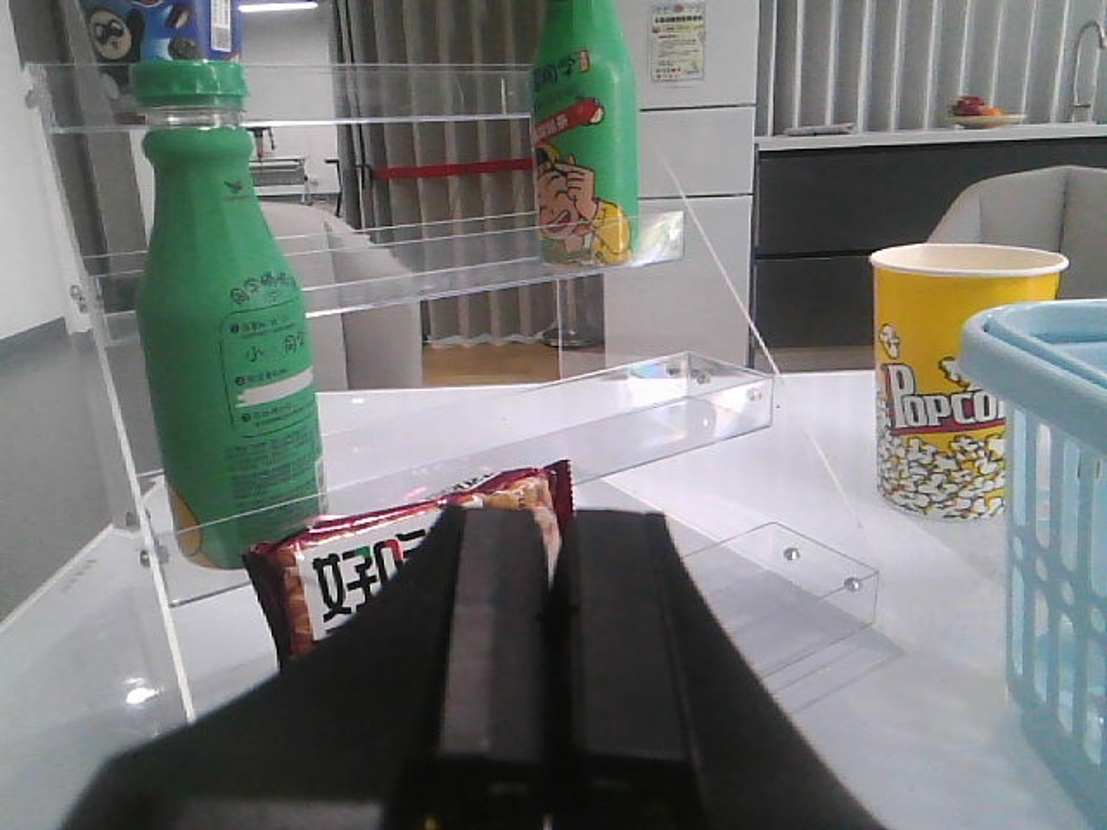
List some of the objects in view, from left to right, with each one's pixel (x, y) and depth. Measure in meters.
1. green bottle: [223, 325]; 0.331 m
2. red snack bag: [310, 583]; 0.322 m
3. green bottle: [585, 116]; 0.486 m
4. clear acrylic shelf: [782, 595]; 0.510 m
5. yellow popcorn bucket: [940, 434]; 0.573 m
6. light blue plastic basket: [1047, 362]; 0.307 m
7. beige chair: [1057, 208]; 1.614 m

